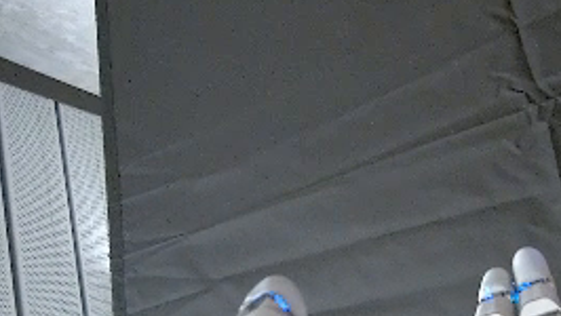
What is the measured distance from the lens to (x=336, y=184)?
2.361ft

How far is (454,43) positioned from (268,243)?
0.397m

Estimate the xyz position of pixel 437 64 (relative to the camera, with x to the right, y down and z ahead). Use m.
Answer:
(0.225, -0.126, 0.663)

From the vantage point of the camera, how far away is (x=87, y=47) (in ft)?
5.948

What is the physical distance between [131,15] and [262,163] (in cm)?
44.0

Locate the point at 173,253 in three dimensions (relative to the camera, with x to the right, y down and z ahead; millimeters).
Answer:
(-169, 154, 869)

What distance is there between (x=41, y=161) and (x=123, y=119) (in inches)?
35.45

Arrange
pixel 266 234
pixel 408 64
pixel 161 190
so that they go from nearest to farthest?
1. pixel 408 64
2. pixel 266 234
3. pixel 161 190

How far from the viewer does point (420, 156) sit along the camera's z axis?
2.122 feet

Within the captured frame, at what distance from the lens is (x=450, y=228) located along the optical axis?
1.960 feet

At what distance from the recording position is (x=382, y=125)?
0.695m

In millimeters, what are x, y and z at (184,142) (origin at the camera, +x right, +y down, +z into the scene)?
(-153, -19, 920)

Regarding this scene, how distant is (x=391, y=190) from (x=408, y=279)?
4.77 inches

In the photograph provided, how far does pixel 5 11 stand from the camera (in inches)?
64.64

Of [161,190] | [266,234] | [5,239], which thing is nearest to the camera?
[266,234]

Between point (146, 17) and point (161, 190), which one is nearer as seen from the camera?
point (161, 190)

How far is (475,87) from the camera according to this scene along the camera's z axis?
2.032 ft

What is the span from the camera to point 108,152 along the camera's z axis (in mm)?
1023

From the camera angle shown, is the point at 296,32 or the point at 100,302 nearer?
the point at 296,32

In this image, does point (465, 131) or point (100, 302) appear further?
point (100, 302)

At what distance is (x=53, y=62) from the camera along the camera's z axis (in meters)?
1.872

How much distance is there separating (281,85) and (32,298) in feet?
3.827

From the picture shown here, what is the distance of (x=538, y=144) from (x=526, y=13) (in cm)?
16.7
